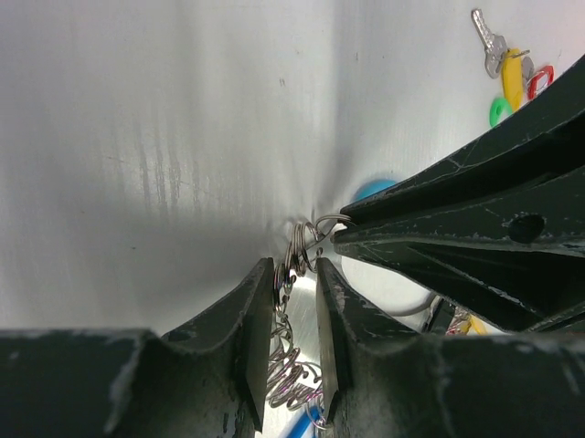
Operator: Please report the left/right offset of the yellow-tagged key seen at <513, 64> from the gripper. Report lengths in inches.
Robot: right by 6.1
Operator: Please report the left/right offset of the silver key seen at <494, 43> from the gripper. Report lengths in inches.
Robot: right by 5.2
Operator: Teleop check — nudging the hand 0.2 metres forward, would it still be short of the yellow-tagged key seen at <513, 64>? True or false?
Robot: false
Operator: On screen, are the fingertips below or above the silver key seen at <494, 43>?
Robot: below
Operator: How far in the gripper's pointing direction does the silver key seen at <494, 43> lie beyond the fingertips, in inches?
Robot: 6.0
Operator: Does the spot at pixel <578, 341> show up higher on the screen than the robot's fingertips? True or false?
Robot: false
